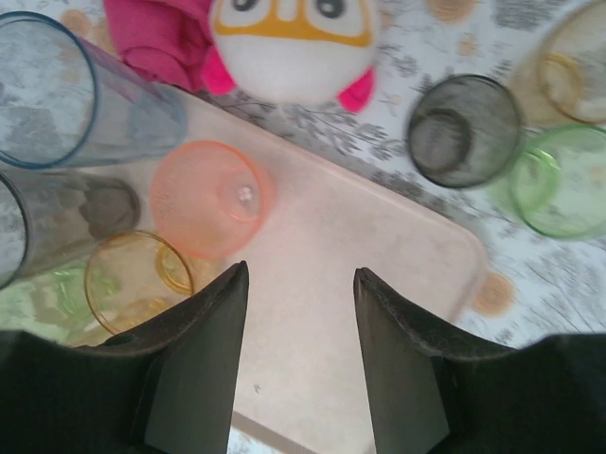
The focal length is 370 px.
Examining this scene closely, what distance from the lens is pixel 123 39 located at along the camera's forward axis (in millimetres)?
276

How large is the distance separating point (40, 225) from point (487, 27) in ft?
1.163

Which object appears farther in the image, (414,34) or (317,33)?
(414,34)

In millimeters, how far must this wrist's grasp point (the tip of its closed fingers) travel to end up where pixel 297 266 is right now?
192

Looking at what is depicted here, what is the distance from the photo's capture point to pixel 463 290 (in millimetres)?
325

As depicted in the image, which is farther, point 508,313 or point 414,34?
point 508,313

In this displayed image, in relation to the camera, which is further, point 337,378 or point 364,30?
point 337,378

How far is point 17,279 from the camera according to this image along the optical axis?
0.732 feet

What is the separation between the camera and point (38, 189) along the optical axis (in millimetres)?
227

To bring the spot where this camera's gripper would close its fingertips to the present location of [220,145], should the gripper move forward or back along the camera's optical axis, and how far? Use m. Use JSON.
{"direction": "forward", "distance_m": 0.087}

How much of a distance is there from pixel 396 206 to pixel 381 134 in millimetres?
63

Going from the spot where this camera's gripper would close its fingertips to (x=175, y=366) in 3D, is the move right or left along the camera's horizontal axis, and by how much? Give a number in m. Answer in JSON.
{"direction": "left", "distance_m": 0.021}

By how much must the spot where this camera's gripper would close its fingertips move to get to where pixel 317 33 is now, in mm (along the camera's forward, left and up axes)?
(92, -10, 144)

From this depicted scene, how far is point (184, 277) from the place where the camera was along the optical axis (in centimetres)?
35.2

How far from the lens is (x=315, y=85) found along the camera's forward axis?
26.3cm

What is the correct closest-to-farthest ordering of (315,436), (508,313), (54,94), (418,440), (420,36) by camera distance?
(418,440)
(54,94)
(420,36)
(508,313)
(315,436)

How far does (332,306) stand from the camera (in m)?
0.342

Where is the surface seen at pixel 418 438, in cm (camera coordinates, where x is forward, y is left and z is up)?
(7.3, -2.2, -4.2)

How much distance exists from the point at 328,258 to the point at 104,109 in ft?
0.684

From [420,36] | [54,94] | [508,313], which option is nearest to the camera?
[54,94]

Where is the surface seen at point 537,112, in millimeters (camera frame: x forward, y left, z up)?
(233, -147, 72)

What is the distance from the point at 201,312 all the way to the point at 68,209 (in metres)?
0.209

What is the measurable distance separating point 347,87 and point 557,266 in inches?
9.20

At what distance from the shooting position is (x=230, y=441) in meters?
0.378

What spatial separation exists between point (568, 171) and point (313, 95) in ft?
0.722

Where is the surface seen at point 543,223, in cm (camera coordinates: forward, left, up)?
(31.3, -20.2, 0.2)

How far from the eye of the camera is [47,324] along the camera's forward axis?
1.137 feet
